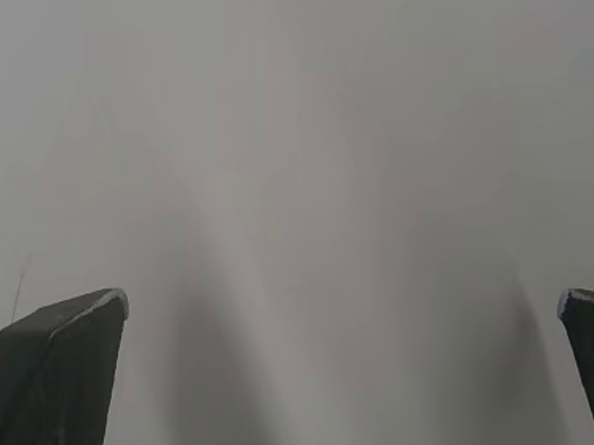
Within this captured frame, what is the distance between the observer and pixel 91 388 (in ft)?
0.271

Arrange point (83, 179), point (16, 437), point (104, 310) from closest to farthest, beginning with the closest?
point (16, 437), point (104, 310), point (83, 179)

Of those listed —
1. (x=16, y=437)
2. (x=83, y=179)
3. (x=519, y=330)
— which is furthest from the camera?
(x=83, y=179)

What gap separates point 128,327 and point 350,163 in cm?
5.7

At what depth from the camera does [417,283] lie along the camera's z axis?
121 millimetres

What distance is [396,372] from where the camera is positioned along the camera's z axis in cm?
11.8

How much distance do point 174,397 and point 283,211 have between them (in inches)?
1.71

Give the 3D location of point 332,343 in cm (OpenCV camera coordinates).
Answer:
(0.7, 2.4, 12.1)

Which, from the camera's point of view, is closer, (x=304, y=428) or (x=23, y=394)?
(x=23, y=394)

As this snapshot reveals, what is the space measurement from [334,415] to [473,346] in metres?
0.029

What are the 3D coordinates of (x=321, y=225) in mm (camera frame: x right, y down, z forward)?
(5, 1, 126)

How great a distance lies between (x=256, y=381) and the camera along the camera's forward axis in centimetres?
12.2

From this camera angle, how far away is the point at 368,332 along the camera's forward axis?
120 millimetres

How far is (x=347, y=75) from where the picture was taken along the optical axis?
13.2cm

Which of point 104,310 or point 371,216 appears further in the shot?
point 371,216

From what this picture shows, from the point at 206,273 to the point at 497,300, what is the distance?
0.187 ft

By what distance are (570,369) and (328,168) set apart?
2.32 inches

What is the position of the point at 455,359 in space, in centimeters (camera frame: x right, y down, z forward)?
(2.9, 2.6, 11.6)

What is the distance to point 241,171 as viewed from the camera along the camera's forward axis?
0.132 m

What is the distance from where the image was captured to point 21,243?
0.136 m

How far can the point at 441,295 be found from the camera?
0.119 m

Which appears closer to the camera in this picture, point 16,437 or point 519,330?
point 16,437
